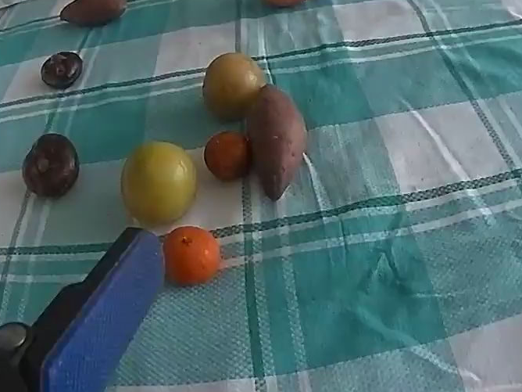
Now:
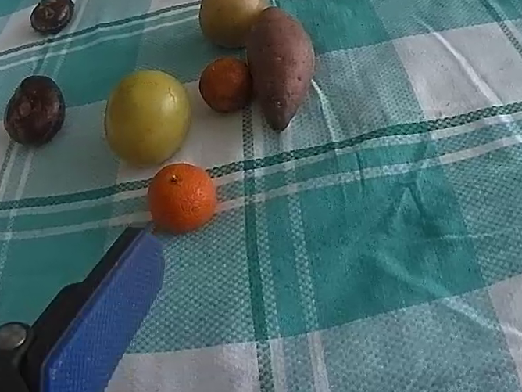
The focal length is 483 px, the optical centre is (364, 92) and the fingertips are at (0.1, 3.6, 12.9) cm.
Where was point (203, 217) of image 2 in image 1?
[209, 272]
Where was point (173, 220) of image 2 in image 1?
[183, 275]
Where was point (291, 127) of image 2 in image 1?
[285, 196]
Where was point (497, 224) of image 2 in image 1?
[459, 285]
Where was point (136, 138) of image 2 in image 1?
[151, 206]
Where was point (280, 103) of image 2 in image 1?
[276, 176]
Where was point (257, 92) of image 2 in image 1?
[256, 164]
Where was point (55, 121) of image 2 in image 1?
[70, 177]
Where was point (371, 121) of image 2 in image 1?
[354, 193]
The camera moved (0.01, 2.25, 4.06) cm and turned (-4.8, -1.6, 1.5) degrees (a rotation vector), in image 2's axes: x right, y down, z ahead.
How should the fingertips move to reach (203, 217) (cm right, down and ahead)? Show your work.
Match in image 1: (209, 272)
Lens distortion: too large to triangulate
Depth ≈ 21.4 cm
Right of the camera ≈ -7.6 cm
Down from the camera ≈ 5.9 cm
From the fingertips = (right, down, depth) - fingertips = (-7.6, 5.9, 21.4) - (0.1, 3.6, 12.9) = (-7.7, 2.3, 8.5) cm
Between the fingers? no
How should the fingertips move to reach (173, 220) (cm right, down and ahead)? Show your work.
Match in image 1: (183, 275)
Lens distortion: too large to triangulate
Depth ≈ 20.9 cm
Right of the camera ≈ -9.0 cm
Down from the camera ≈ 6.0 cm
From the fingertips = (right, down, depth) - fingertips = (-9.0, 6.0, 20.9) - (0.1, 3.6, 12.9) = (-9.1, 2.4, 8.0) cm
Between the fingers? no
